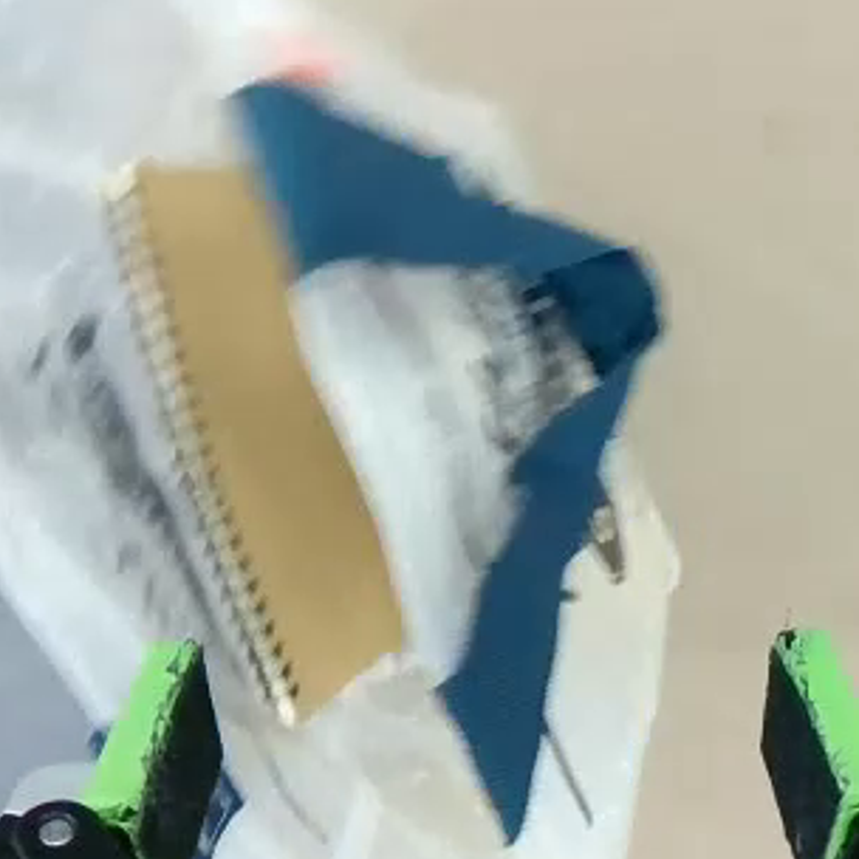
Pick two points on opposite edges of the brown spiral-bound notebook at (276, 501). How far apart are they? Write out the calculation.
True size: about 20.7 cm
Endpoints: (179, 167), (332, 693)
Apparent size = sqrt((332 - 179)^2 + (693 - 167)^2) = 548 px
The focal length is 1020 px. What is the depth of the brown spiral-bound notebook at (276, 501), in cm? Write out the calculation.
Depth = focal length * true size / apparent size = 1020 * 20.7 / 548 = 38.5 cm
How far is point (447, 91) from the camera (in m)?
0.478
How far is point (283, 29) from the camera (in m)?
0.260
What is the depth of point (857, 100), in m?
0.459
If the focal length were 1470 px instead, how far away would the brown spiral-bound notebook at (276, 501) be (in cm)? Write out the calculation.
Depth = focal length * true size / apparent size = 1470 * 20.7 / 548 = 55.5 cm
